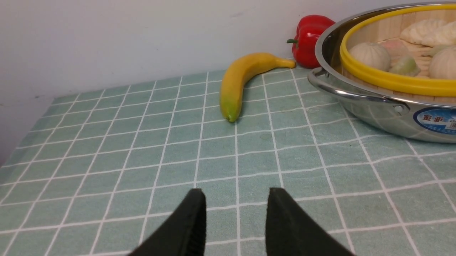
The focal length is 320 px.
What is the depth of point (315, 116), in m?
0.410
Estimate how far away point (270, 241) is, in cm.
10.9
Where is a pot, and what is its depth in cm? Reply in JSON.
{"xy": [420, 120], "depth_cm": 30.7}
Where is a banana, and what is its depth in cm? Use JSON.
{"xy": [257, 62], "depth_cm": 50.4}
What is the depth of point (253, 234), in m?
0.286
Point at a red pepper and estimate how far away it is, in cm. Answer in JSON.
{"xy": [314, 24], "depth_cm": 48.2}
